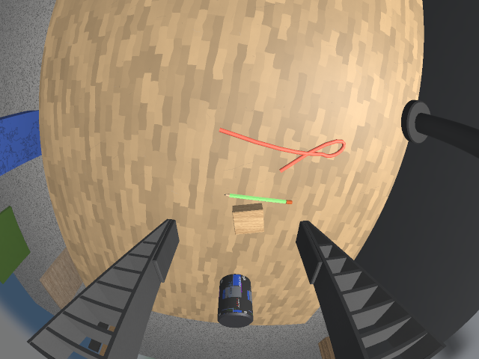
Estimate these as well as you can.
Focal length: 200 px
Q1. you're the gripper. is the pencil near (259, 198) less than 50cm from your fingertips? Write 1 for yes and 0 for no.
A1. 1

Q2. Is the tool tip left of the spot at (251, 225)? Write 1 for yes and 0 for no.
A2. 1

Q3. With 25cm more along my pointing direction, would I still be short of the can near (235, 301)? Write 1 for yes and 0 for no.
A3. 0

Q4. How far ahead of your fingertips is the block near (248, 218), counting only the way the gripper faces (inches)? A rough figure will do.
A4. 7

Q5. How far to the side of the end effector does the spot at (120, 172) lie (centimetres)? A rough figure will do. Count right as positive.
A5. -22

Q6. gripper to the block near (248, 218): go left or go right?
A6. right

